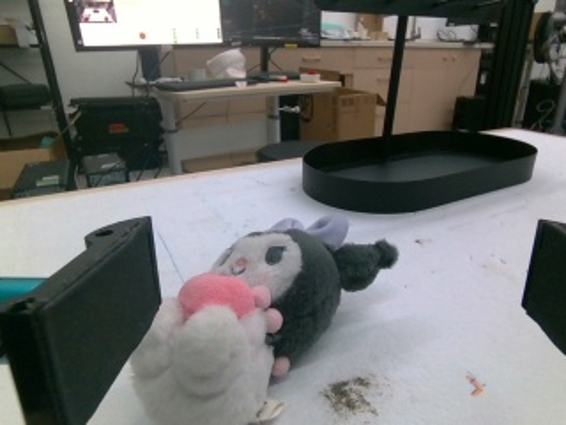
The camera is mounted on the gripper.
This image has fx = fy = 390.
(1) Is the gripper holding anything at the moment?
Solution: No, it isn't gripping anything; a plush toy is lying in view between its jaws.
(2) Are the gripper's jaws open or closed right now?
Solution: The gripper is open, with its two black jaws spread wide apart.
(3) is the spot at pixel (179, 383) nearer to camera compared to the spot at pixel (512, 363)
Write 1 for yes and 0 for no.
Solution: 1
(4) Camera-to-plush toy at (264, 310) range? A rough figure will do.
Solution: 152 mm
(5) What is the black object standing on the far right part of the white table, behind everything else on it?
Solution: It is a black oval tray-like base with raised sides and an upright pole.
